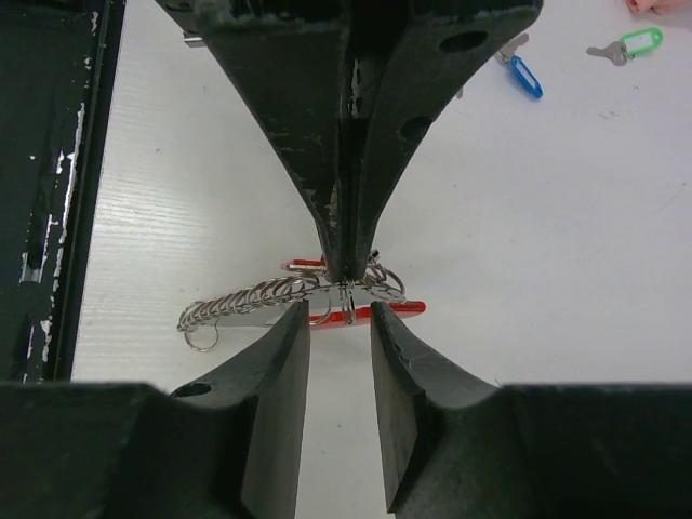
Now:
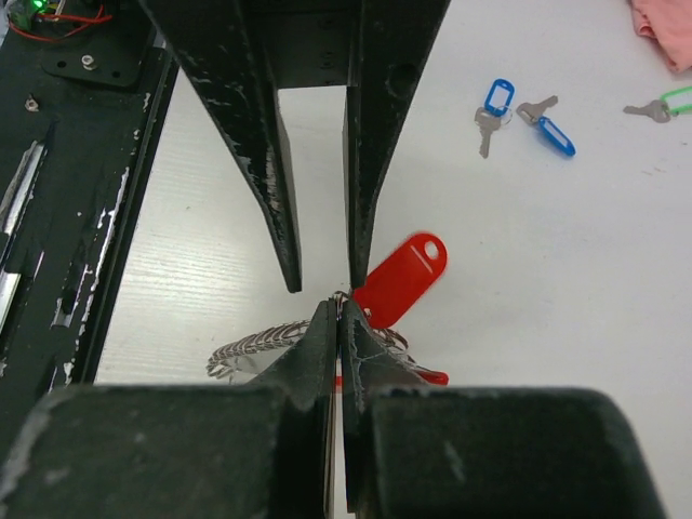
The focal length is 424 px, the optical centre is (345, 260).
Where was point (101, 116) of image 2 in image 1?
[40, 38]
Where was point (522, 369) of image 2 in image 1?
[489, 304]
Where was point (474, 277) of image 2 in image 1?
[447, 219]
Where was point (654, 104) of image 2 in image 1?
[614, 46]
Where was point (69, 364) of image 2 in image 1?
[47, 322]
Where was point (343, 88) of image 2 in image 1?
hidden
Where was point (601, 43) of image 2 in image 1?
out of view
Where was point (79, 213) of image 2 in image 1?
[32, 156]
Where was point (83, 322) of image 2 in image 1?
[56, 277]
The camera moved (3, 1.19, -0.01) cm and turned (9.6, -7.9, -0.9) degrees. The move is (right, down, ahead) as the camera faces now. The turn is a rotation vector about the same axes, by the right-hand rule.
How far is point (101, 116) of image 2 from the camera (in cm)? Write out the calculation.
Same point in image 1: (40, 38)
Lens distortion: small
Corrected for the turn = (40, 38) rotated by (-9.6, 7.9, 0.9) degrees = (140, 132)
Disparity in x = 140 - 101 = 39 px
Pixels from centre = 140 - 345 = -205 px
Depth = (focal length * move right - pixels from centre * move ahead) / disparity = (424 * 3 - (-205) * (-0.01)) / 39 = (1272 - 2.05) / 39 = 1269.95 / 39 = 32.6 cm
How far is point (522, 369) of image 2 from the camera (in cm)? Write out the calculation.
Same point in image 1: (489, 304)
Lens distortion: small
Corrected for the turn = (489, 304) rotated by (-9.6, 7.9, 0.9) degrees = (563, 386)
Disparity in x = 563 - 522 = 41 px
Pixels from centre = 563 - 345 = 218 px
Depth = (focal length * move right - pixels from centre * move ahead) / disparity = (424 * 3 - 218 * (-0.01)) / 41 = (1272 - (-2.18)) / 41 = 1274.18 / 41 = 31.1 cm
